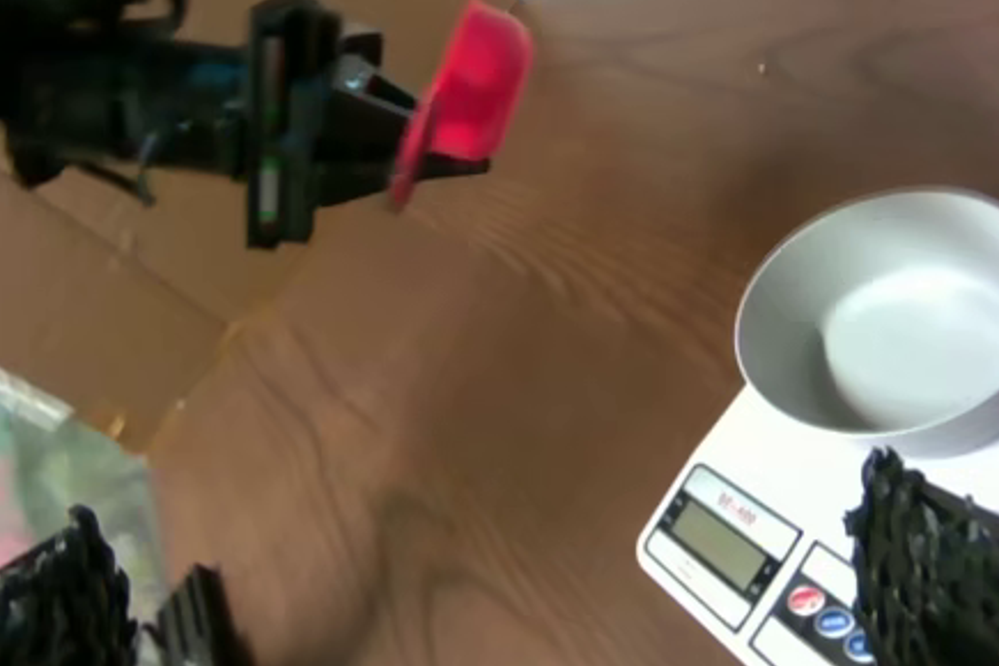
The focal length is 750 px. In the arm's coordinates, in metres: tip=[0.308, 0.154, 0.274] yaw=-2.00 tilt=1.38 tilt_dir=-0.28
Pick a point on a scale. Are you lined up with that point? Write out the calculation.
Scale: at (740, 545)
Where the gripper would land if lowered straight down: below the image
Gap right in the image ≈ -0.033 m
Gap up in the image ≈ 0.147 m
Image right, in the arm's axes = (cos(yaw), sin(yaw)) = (cos(-2.00), sin(-2.00)) = (-0.416, -0.909)
Image up, in the arm's axes = (-sin(yaw), cos(yaw)) = (0.909, -0.416)
Move = gap right * image right + gap up * image up = -0.033 * (-0.416, -0.909) + 0.147 * (0.909, -0.416) = (0.147, -0.031) m
Goal = tip + move = (0.308, 0.154) + (0.147, -0.031) = (0.455, 0.123) m
Distance to move = sqrt(0.147^2 + (-0.031)^2) = 0.150 m
Lined up (within 0.02 m)? 0.150 >= 0.02, so no
